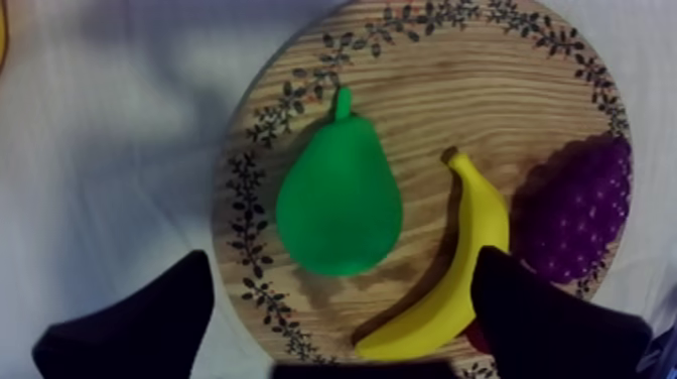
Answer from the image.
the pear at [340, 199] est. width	6.6 cm
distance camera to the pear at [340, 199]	19.8 cm
